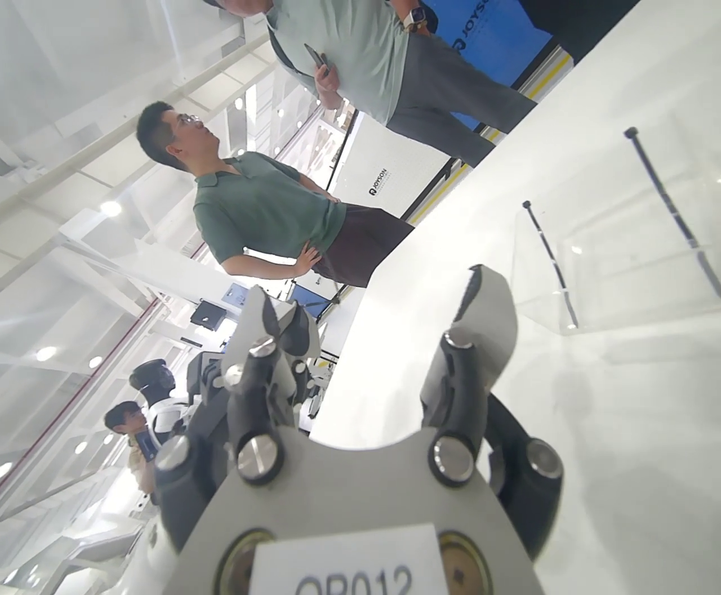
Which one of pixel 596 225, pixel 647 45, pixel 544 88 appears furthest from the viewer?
pixel 544 88

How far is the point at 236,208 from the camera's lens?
89.7 centimetres

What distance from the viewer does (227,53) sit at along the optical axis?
140.23 inches

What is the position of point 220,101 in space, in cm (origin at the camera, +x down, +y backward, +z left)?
(-252.8, -346.9, 199.6)

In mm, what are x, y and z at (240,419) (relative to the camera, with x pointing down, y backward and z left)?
(35, -65, 32)

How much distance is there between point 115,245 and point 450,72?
384.8 centimetres

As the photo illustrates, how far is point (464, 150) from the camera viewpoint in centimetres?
113.7

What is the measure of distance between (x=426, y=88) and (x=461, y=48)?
114.7 cm

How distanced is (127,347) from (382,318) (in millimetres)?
5159

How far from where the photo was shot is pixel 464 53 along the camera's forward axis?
163.5 centimetres

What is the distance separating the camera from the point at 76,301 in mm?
3178

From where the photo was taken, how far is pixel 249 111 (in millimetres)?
3986

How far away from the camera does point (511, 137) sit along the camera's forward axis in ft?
1.22

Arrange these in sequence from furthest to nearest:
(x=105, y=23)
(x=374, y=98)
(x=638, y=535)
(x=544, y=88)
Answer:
(x=105, y=23), (x=544, y=88), (x=374, y=98), (x=638, y=535)

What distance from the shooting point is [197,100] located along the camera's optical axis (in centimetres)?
335.6

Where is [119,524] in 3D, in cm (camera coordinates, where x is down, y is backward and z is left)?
(318.5, -322.9, 327.8)

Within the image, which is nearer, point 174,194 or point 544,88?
point 544,88

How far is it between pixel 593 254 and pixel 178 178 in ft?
15.16

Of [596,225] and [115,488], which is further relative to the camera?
[115,488]

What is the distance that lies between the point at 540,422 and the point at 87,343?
5370 millimetres

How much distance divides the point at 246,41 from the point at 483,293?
5398 mm

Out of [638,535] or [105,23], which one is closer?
[638,535]

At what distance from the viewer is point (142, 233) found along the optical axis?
11.201 feet
